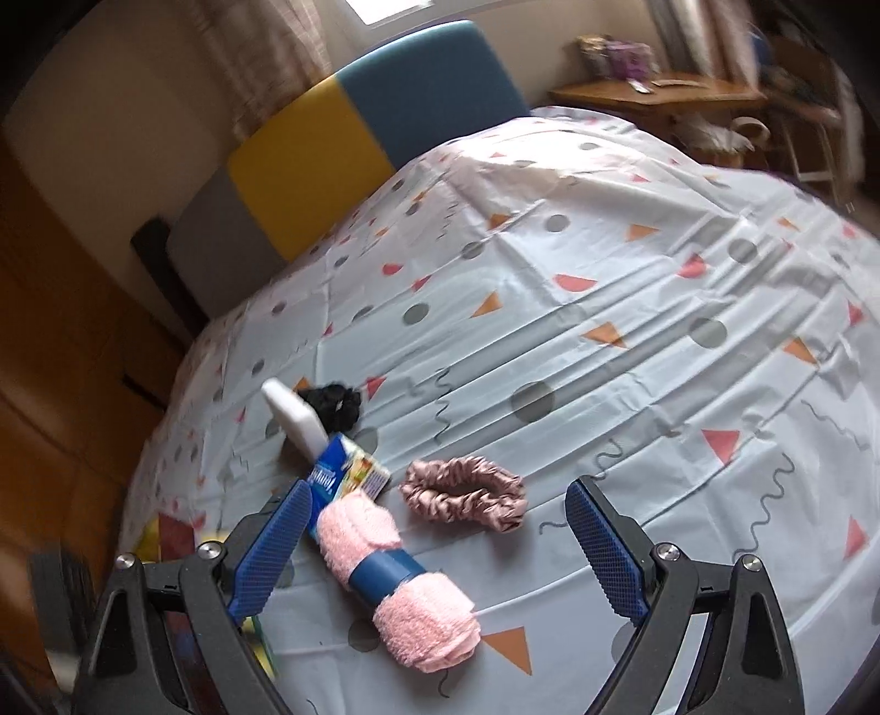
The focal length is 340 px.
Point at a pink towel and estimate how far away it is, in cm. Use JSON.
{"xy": [426, 624], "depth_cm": 13.4}
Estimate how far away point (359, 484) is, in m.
0.222
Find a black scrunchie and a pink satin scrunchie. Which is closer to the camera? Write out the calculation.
Black scrunchie: pixel (337, 403), depth ~ 27.1 cm
Pink satin scrunchie: pixel (496, 502), depth ~ 17.7 cm
Compare the depths: 17.7 < 27.1
Closer: pink satin scrunchie
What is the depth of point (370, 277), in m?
0.445
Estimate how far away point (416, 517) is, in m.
0.212
